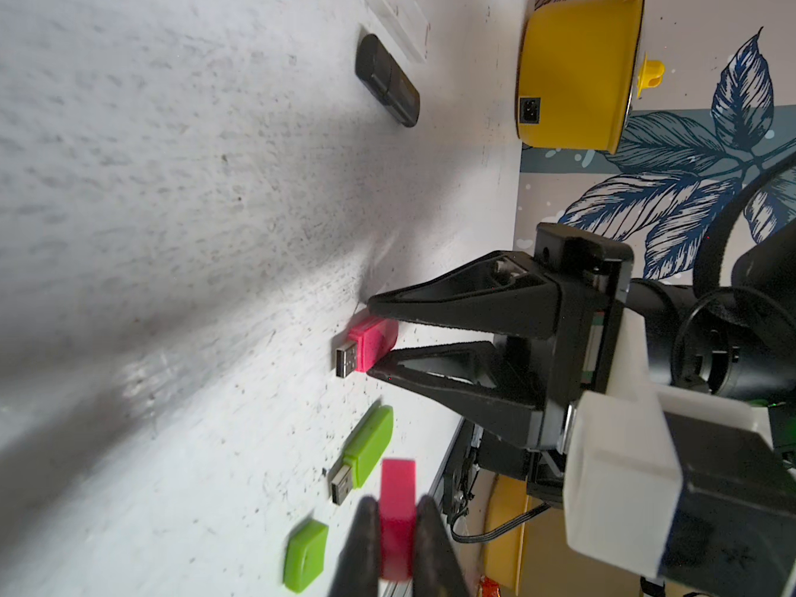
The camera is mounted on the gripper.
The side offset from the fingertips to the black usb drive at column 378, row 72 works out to 0.006 m to the left.
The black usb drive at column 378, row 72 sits 0.158 m from the camera.
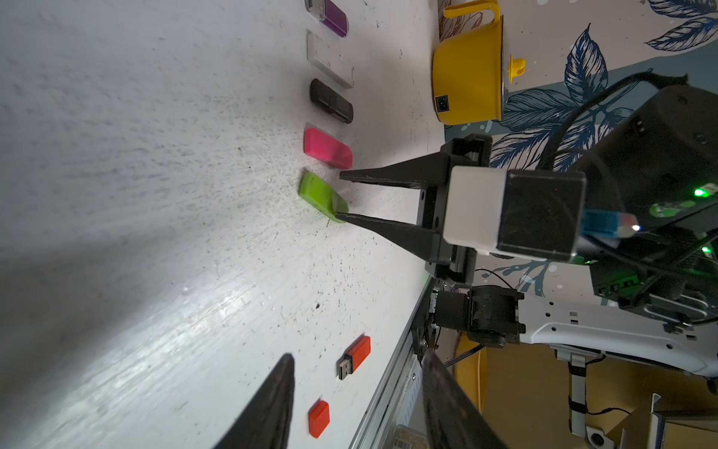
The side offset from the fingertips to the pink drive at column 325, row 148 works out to 0.025 m to the left.
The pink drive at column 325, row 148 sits 0.197 m from the camera.
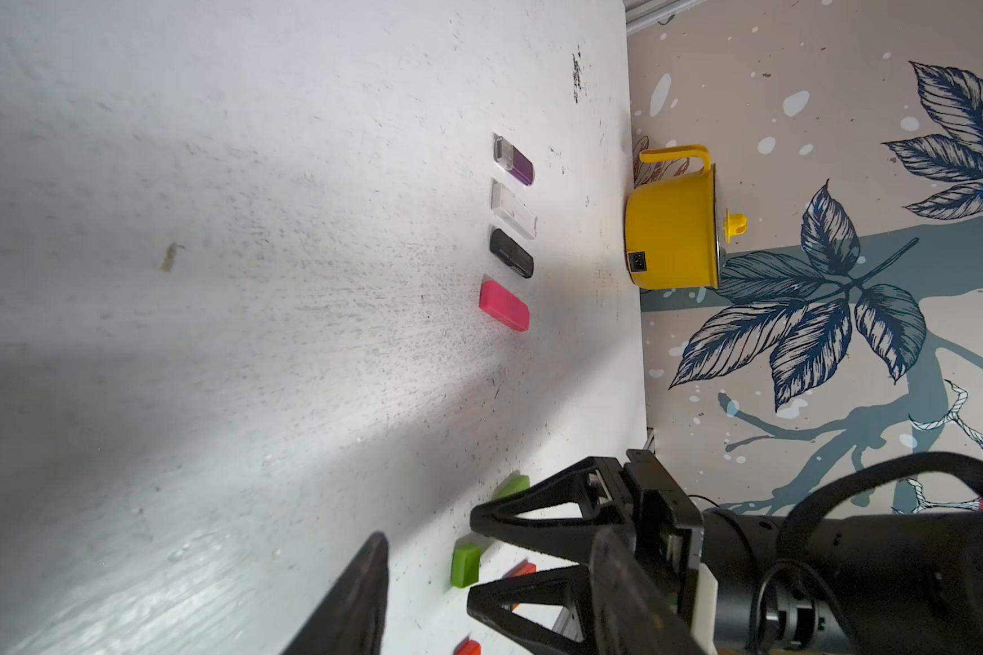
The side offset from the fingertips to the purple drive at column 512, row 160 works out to 0.017 m to the right.
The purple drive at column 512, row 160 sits 0.274 m from the camera.
